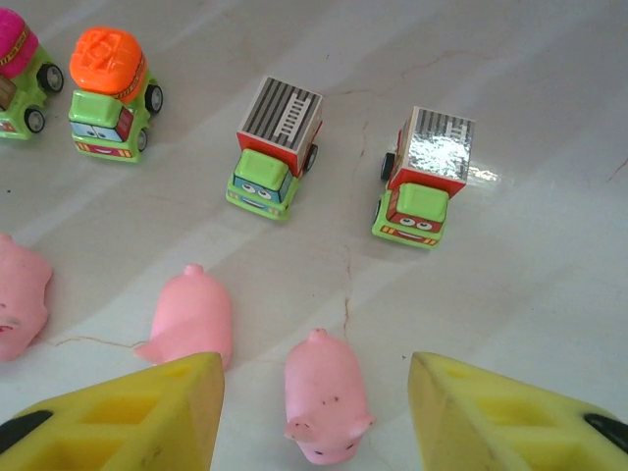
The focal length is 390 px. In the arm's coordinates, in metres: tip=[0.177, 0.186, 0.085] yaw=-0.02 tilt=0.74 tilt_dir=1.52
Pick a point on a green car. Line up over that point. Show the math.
Green car: at (25, 92)
Going straight down, the gripper lands at: (312, 363)
Error right in the image ~ -0.132 m
Error up in the image ~ 0.115 m
Image right, in the arm's axes = (cos(yaw), sin(yaw)) = (cos(-0.02), sin(-0.02)) = (1.000, -0.020)
Image up, in the arm's axes = (-sin(yaw), cos(yaw)) = (0.020, 1.000)
Move = error right * image right + error up * image up = -0.132 * (1.000, -0.020) + 0.115 * (0.020, 1.000) = (-0.130, 0.118) m
New position = tip + move = (0.177, 0.186) + (-0.130, 0.118) = (0.047, 0.304) m
Distance to move = sqrt((-0.130)**2 + 0.118**2) = 0.176 m
Lined up already (within 0.02 m)? 0.176 >= 0.02, so no
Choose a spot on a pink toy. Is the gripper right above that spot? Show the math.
Pink toy: at (328, 416)
Going straight down, the gripper lands at: (312, 363)
Error right in the image ~ 0.005 m
Error up in the image ~ -0.018 m
Image right, in the arm's axes = (cos(yaw), sin(yaw)) = (cos(-0.02), sin(-0.02)) = (1.000, -0.020)
Image up, in the arm's axes = (-sin(yaw), cos(yaw)) = (0.020, 1.000)
Move = error right * image right + error up * image up = 0.005 * (1.000, -0.020) + (-0.018) * (0.020, 1.000) = (0.005, -0.018) m
New position = tip + move = (0.177, 0.186) + (0.005, -0.018) = (0.182, 0.168) m
Distance to move = sqrt(0.005**2 + (-0.018)**2) = 0.019 m
Lined up (within 0.02 m)? 0.019 < 0.02, so yes
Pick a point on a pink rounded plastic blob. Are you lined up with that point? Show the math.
Pink rounded plastic blob: at (23, 58)
Going straight down, the gripper lands at: (312, 363)
Error right in the image ~ -0.131 m
Error up in the image ~ 0.128 m
Image right, in the arm's axes = (cos(yaw), sin(yaw)) = (cos(-0.02), sin(-0.02)) = (1.000, -0.020)
Image up, in the arm's axes = (-sin(yaw), cos(yaw)) = (0.020, 1.000)
Move = error right * image right + error up * image up = -0.131 * (1.000, -0.020) + 0.128 * (0.020, 1.000) = (-0.128, 0.131) m
New position = tip + move = (0.177, 0.186) + (-0.128, 0.131) = (0.049, 0.317) m
Distance to move = sqrt((-0.128)**2 + 0.131**2) = 0.183 m
Lined up (within 0.02 m)? 0.183 >= 0.02, so no
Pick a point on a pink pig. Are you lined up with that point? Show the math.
Pink pig: at (25, 270)
Going straight down, the gripper lands at: (312, 363)
Error right in the image ~ -0.116 m
Error up in the image ~ 0.034 m
Image right, in the arm's axes = (cos(yaw), sin(yaw)) = (cos(-0.02), sin(-0.02)) = (1.000, -0.020)
Image up, in the arm's axes = (-sin(yaw), cos(yaw)) = (0.020, 1.000)
Move = error right * image right + error up * image up = -0.116 * (1.000, -0.020) + 0.034 * (0.020, 1.000) = (-0.115, 0.036) m
New position = tip + move = (0.177, 0.186) + (-0.115, 0.036) = (0.062, 0.222) m
Distance to move = sqrt((-0.115)**2 + 0.036**2) = 0.121 m
Lined up (within 0.02 m)? 0.121 >= 0.02, so no
